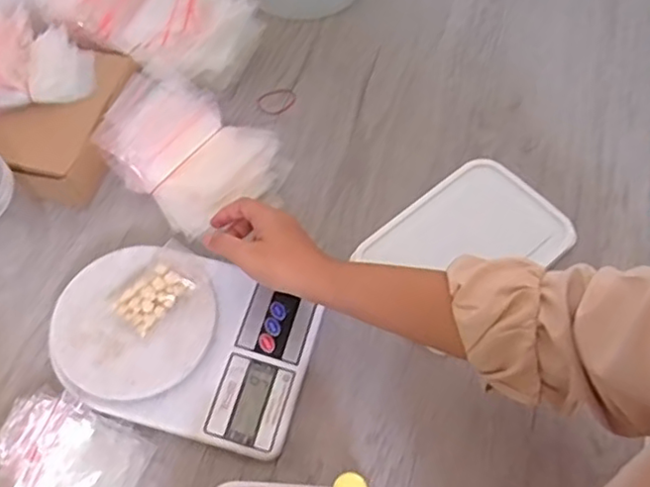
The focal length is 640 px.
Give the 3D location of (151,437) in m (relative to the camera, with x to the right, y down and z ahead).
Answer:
(-0.139, 0.154, 0.511)

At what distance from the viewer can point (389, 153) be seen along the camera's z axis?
2.116ft

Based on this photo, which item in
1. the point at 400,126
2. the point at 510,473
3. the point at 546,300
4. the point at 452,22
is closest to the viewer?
the point at 546,300

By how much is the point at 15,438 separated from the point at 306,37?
0.496 m

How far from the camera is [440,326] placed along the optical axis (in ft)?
1.486

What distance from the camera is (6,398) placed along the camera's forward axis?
1.756 feet

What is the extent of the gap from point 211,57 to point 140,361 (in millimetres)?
318

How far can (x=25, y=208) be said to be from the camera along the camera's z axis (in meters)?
0.609

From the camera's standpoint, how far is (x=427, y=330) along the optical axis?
1.493 feet

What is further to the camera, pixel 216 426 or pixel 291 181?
pixel 291 181

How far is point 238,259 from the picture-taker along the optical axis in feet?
1.629

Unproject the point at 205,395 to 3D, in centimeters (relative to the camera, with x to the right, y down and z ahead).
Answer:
(-9.4, 12.0, 50.8)

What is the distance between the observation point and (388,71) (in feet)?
2.213

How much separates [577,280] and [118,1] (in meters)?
0.520

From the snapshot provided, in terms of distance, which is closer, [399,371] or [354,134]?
[399,371]

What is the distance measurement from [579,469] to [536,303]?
0.582 feet

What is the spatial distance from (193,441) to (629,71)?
1.895 feet

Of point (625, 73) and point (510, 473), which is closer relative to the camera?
point (510, 473)

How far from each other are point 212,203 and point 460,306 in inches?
10.24

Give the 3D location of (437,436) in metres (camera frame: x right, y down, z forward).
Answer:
(0.087, 0.149, 0.497)

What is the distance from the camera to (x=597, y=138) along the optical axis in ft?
2.126

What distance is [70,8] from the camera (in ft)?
2.183

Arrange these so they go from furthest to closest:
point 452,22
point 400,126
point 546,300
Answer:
1. point 452,22
2. point 400,126
3. point 546,300
